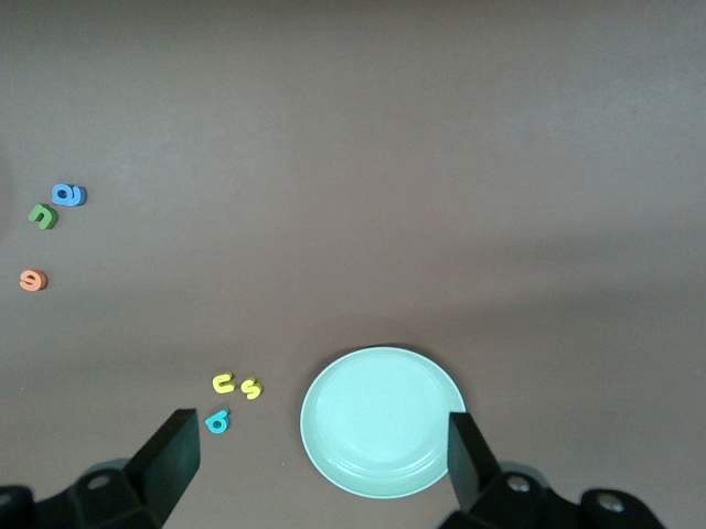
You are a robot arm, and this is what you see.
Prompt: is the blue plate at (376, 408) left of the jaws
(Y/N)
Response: N

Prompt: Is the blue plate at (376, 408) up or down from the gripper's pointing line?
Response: down

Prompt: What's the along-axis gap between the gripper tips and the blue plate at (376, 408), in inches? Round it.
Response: approximately 14 in

